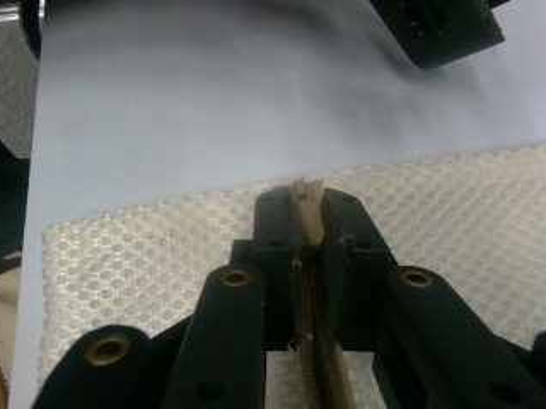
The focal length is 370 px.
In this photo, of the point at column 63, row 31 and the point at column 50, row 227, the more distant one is the point at column 63, row 31.
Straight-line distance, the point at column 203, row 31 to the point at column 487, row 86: 11.4 cm.
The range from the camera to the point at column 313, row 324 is 9.1 cm.
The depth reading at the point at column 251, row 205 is 12.6 cm.
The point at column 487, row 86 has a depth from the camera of 14.1 cm.
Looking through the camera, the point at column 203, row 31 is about 15.5 cm away.
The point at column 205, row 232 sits 12.3 cm from the camera.
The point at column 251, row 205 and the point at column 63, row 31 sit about 11.7 cm from each other.
